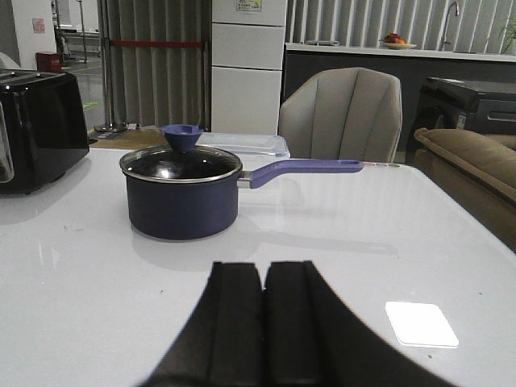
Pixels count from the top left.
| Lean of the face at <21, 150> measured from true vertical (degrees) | 3° |
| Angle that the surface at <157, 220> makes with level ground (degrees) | 81° |
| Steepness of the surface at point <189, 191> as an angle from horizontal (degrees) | 85° |
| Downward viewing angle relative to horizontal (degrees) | 22° |
